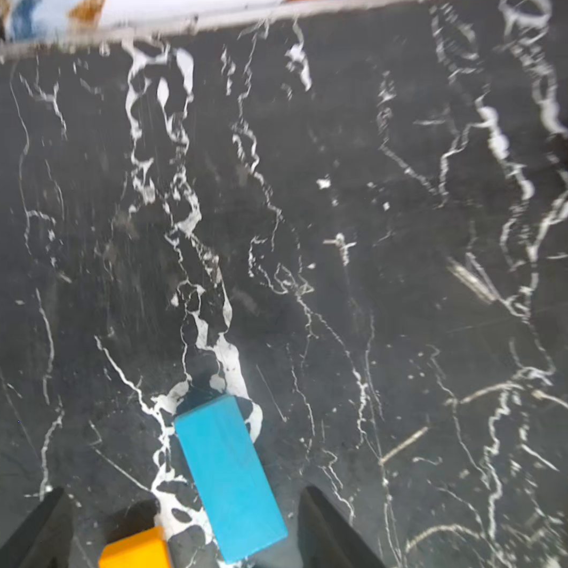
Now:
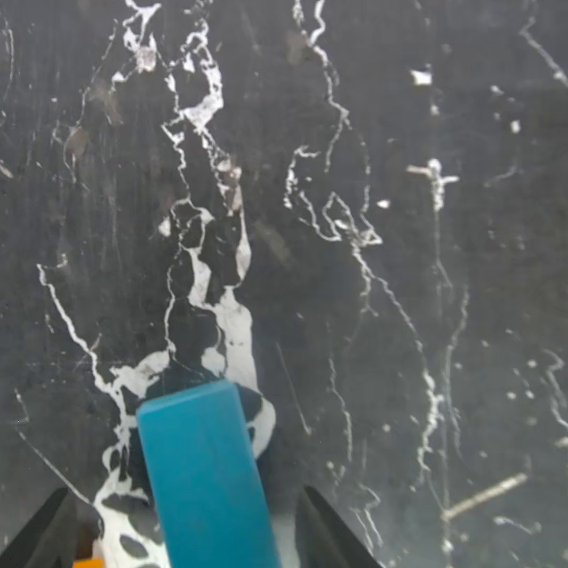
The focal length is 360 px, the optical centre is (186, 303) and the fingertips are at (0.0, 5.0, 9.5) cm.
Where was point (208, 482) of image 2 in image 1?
[224, 461]
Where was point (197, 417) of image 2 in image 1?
[211, 420]
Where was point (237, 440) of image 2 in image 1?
[240, 432]
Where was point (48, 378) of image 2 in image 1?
[111, 410]
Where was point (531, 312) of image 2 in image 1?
[414, 321]
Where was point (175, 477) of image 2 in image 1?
[203, 461]
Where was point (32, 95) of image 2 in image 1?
[78, 227]
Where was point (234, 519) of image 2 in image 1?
[244, 483]
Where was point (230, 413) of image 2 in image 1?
[233, 415]
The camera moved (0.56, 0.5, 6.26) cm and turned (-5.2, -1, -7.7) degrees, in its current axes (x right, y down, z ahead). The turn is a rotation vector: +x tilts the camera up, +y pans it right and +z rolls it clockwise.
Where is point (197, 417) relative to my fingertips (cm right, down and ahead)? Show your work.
Match in image 1: (211, 420)
Lens distortion: small, but non-square pixels can throw off triangulation
Depth ≈ 9.8 cm
Right of the camera ≈ 0.3 cm
Down from the camera ≈ 2.9 cm
From the fingertips = (right, down, depth) - fingertips = (0.3, 2.9, 9.8) - (0.0, 5.0, 9.5) = (0.3, -2.1, 0.3) cm
Between the fingers? maybe
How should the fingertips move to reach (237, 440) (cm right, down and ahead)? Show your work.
Match in image 1: (240, 432)
Lens distortion: small, but non-square pixels can throw off triangulation
Depth ≈ 9.7 cm
Right of the camera ≈ 1.4 cm
Down from the camera ≈ 3.5 cm
From the fingertips = (right, down, depth) - fingertips = (1.4, 3.5, 9.7) - (0.0, 5.0, 9.5) = (1.4, -1.5, 0.2) cm
Between the fingers? maybe
